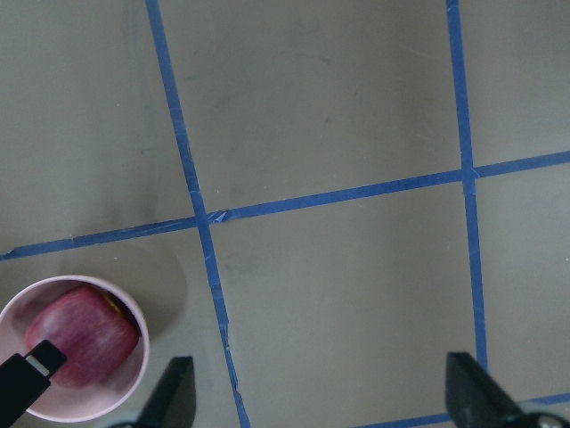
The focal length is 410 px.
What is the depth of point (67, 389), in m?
0.362
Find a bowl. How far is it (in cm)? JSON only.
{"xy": [60, 405], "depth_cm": 35.1}
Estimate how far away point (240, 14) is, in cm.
32.8
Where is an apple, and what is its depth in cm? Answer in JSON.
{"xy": [90, 325], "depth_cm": 33.4}
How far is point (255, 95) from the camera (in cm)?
34.2
